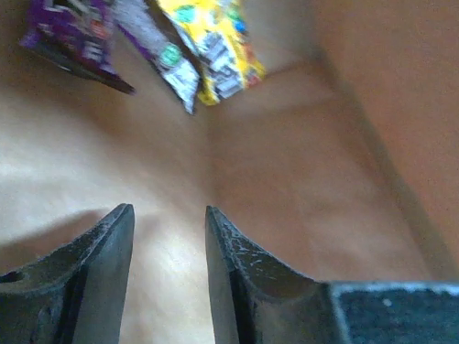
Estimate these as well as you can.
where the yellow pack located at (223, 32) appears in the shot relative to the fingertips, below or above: Above
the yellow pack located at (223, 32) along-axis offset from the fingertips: 185mm
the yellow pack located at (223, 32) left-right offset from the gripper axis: Right 28mm
